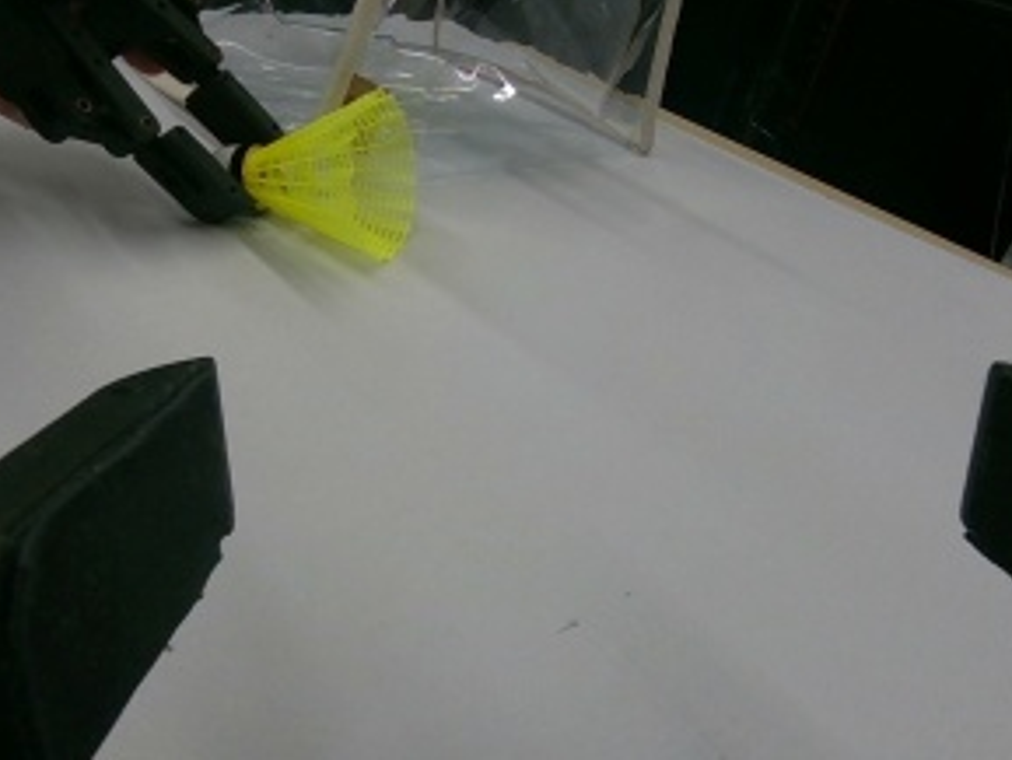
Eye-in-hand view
The span of the yellow shuttlecock seen at (327, 176) from edge to edge is 5.5 cm.
The range from the camera to the yellow shuttlecock seen at (327, 176) is 28.2 cm.
